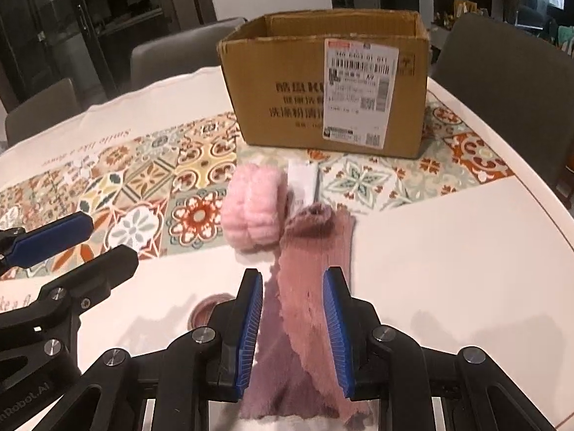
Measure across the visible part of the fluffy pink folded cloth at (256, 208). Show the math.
Real size: about 5.9 cm
Edges: (221, 206), (287, 210)
Apparent size = sqrt((287 - 221)^2 + (210 - 206)^2) = 66 px
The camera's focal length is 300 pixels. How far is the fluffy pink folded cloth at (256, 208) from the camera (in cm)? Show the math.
Distance from the camera = focal length * real size / apparent size = 300 * 5.9 / 66 = 26.8 cm
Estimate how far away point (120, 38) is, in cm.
276.5
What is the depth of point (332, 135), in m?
0.356
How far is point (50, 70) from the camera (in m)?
1.311
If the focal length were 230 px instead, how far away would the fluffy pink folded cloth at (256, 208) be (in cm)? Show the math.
Distance from the camera = focal length * real size / apparent size = 230 * 5.9 / 66 = 20.6 cm
